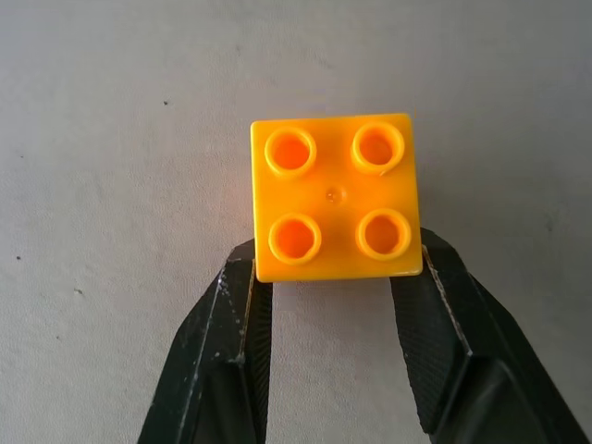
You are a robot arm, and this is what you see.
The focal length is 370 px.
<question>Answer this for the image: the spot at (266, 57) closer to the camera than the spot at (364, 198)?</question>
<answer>no</answer>
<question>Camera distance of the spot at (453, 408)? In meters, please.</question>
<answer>0.063</answer>
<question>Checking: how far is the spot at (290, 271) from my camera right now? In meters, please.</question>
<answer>0.073</answer>
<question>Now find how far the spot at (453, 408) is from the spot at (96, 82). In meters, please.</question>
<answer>0.136</answer>
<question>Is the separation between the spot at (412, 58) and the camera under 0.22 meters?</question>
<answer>yes</answer>
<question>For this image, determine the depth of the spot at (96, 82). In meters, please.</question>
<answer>0.121</answer>
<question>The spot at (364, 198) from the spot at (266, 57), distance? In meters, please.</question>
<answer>0.072</answer>
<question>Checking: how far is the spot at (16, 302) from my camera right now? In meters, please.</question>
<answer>0.113</answer>
